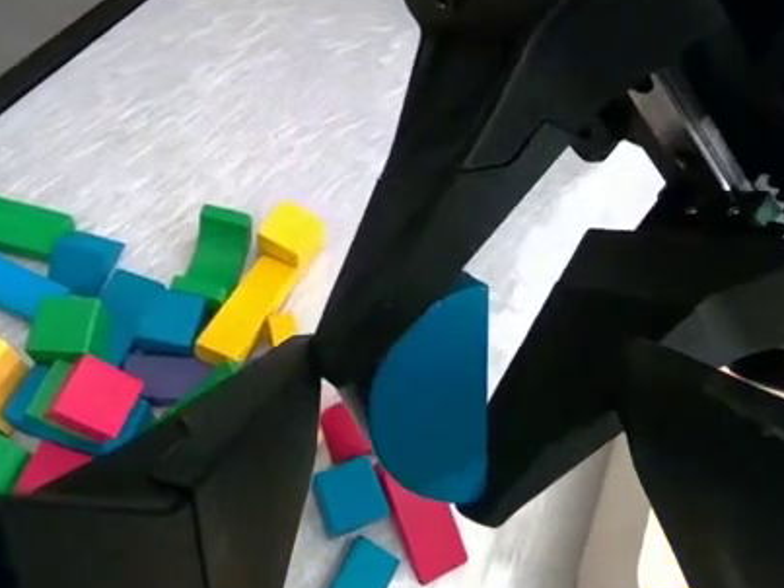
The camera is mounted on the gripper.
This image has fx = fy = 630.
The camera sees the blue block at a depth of 0.10 m.
